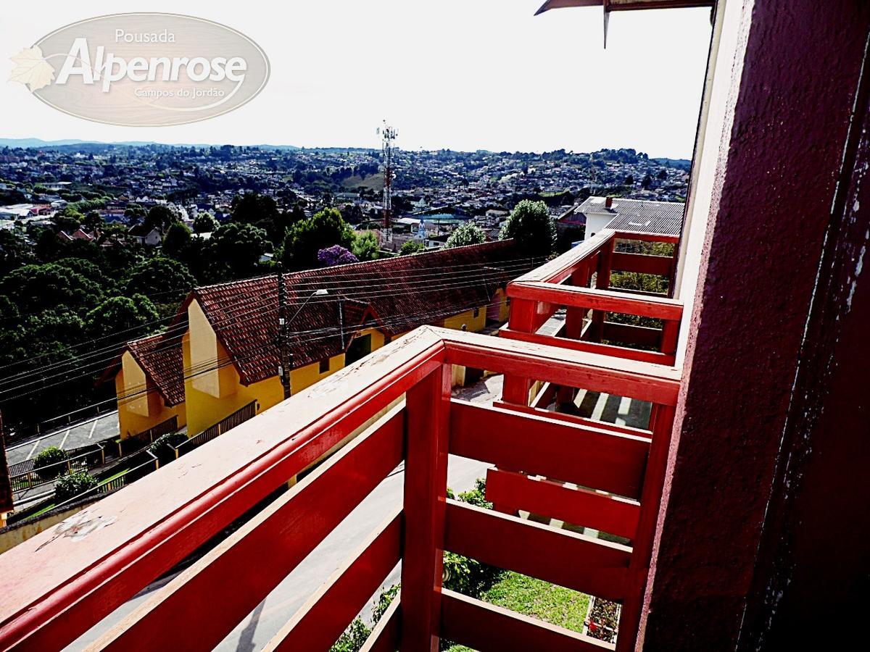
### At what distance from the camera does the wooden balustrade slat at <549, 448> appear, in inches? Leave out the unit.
101.7

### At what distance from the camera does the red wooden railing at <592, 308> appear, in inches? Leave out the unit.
166.5

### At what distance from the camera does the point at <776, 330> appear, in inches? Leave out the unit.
66.9

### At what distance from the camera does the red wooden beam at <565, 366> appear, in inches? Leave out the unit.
97.7

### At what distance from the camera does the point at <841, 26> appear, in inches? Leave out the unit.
62.9

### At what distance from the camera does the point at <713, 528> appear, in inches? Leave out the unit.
70.7

